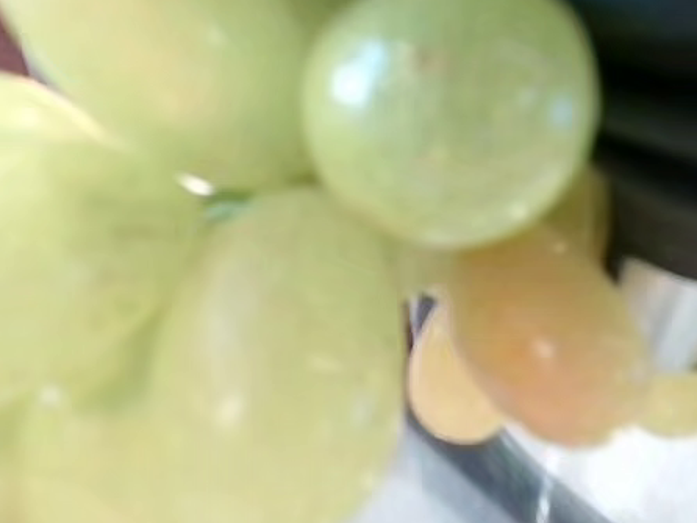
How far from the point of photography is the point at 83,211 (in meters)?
0.06

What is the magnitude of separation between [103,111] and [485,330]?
0.06 metres

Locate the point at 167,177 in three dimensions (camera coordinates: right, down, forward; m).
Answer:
(-0.023, -0.011, 0.064)

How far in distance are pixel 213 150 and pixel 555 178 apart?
4.0 cm

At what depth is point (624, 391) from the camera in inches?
2.65

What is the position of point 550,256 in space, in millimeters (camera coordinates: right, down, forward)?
(29, -1, 67)

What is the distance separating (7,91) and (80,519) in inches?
2.36

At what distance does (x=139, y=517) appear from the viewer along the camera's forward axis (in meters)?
0.06

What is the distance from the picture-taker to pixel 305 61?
2.38 inches

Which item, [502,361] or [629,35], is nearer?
[629,35]

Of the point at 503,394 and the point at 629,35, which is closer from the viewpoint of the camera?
the point at 629,35

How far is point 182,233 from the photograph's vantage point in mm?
63

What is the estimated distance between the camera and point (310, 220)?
61 mm

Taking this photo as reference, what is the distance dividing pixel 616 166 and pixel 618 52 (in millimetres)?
14

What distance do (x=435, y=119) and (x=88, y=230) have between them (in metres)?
0.04

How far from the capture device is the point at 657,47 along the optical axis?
0.05 meters

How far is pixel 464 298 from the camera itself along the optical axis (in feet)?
0.24

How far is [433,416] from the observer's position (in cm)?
10.3

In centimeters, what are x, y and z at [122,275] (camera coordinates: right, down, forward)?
(-2.6, 0.2, 5.9)

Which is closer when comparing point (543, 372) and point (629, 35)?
point (629, 35)

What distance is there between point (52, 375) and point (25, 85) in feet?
0.15
